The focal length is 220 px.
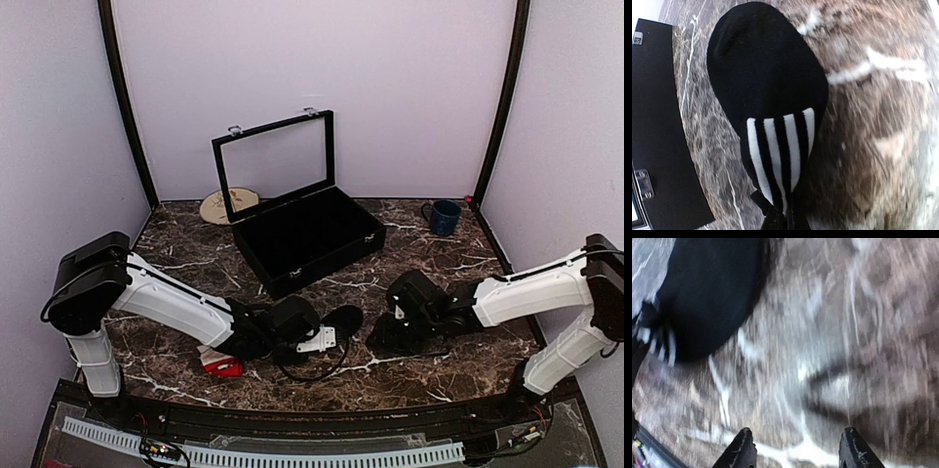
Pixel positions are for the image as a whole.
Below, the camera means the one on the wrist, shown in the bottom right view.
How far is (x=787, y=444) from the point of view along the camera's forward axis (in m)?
0.12

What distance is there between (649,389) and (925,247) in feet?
0.95

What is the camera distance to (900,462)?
3.48 inches

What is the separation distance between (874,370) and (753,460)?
65mm

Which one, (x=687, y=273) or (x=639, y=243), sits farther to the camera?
(x=639, y=243)

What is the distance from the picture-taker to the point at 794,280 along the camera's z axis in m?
0.09

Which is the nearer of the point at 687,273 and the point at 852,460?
the point at 852,460

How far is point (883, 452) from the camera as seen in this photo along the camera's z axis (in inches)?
3.62

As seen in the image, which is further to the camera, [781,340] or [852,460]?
[781,340]

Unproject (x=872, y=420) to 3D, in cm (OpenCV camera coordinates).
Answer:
(3.9, 3.1, 9.1)

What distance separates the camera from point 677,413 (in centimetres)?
20.0

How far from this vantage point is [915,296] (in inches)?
2.66

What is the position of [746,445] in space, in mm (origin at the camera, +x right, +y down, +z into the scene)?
(-16, 36, 80)

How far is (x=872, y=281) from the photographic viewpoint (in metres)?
0.07

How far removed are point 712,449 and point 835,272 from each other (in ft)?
0.59

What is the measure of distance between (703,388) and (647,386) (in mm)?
135

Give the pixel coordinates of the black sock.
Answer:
(713, 272)

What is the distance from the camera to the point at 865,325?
81 millimetres
